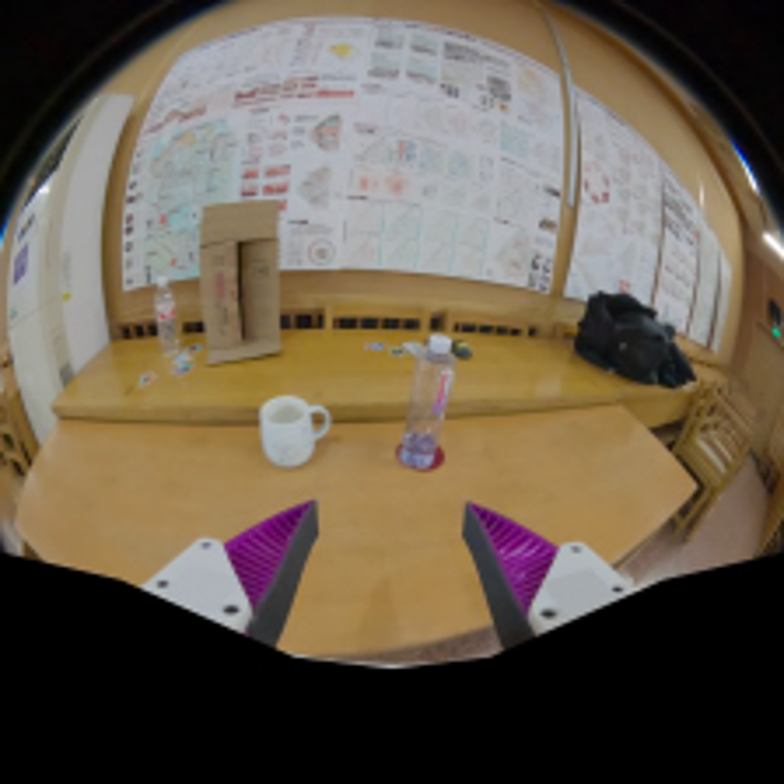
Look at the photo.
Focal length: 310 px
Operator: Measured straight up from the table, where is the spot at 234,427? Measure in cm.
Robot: 0.0 cm.
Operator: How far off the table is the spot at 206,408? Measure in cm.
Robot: 4.0 cm.
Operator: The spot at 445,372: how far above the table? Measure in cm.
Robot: 19.8 cm.
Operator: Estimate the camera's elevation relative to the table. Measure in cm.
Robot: 39.0 cm.
